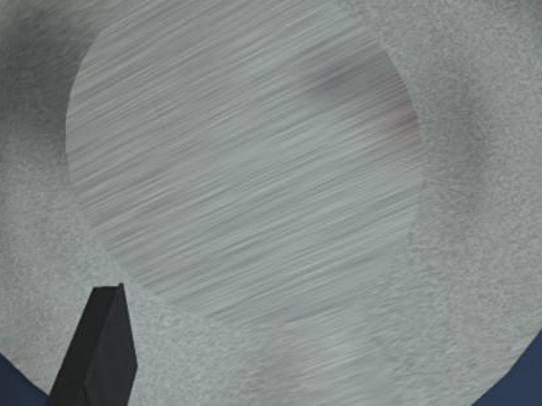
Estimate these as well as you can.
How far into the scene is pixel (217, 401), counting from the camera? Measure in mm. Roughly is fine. 245 mm
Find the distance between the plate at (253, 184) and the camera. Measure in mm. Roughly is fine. 228 mm
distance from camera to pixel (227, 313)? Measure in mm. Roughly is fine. 246 mm
